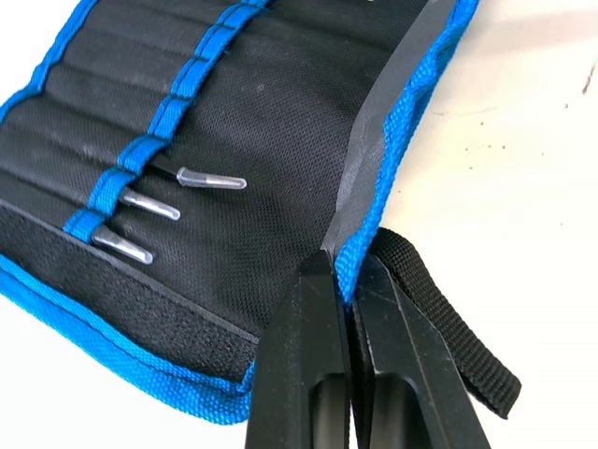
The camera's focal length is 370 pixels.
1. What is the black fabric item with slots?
It looks like a tool pouch holding a few thin tools.
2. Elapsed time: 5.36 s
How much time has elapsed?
The elapsed time is 5.36 s.
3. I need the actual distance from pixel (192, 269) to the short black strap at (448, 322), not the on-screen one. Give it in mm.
Approx. 74 mm.
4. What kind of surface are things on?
They are on a pale, off-white surface with some small marks.
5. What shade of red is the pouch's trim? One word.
Blue
